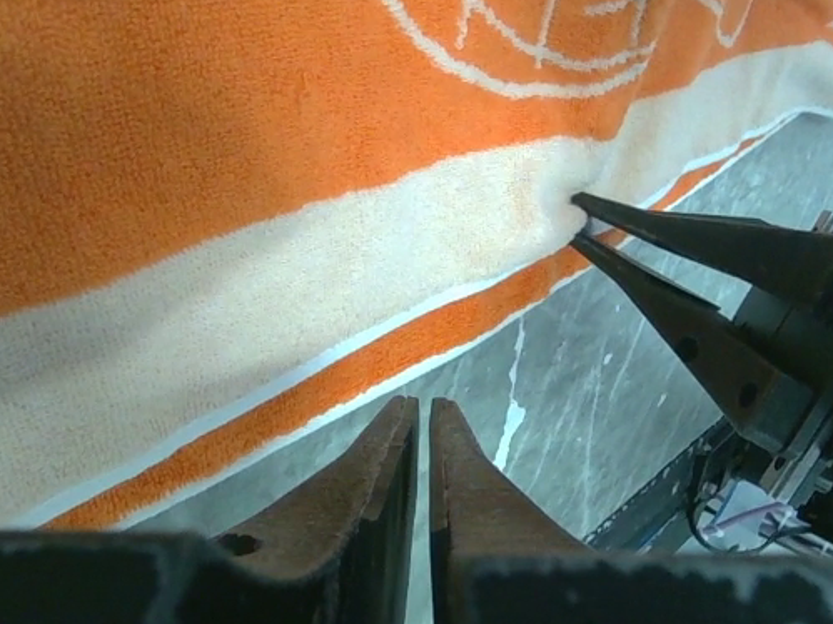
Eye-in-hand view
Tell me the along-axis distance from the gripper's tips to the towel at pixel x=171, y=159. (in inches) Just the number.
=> 1.5
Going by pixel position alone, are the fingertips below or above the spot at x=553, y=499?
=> above
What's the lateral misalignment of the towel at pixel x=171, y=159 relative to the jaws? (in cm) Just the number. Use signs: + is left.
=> 5.2
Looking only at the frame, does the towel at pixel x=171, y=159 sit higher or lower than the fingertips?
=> higher
